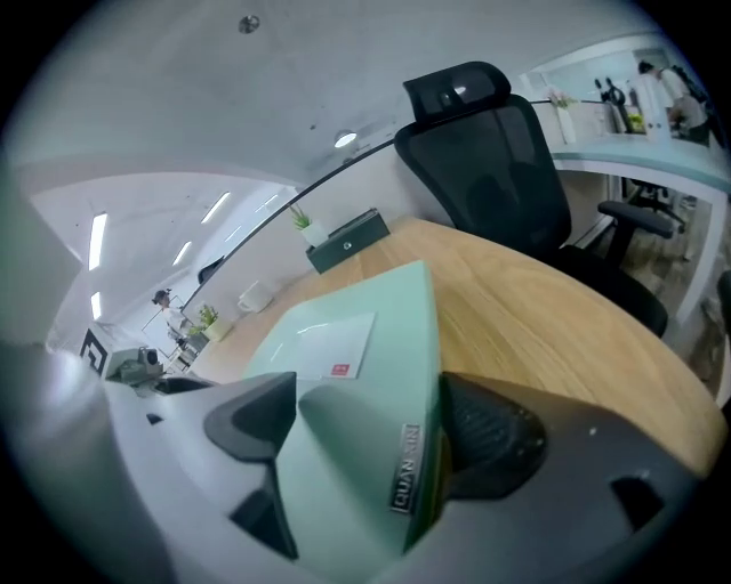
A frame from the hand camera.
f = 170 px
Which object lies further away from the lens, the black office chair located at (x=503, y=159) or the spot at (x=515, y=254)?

black office chair located at (x=503, y=159)

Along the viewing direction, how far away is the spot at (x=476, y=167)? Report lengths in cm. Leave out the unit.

37.6

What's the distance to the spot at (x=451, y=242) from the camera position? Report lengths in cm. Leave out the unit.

25.6

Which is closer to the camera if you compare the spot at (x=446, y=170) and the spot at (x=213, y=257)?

spot at (x=446, y=170)

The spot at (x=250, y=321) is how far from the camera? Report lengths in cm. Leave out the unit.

54.1

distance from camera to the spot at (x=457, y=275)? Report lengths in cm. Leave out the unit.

18.7

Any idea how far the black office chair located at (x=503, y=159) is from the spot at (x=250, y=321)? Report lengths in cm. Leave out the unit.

96.5

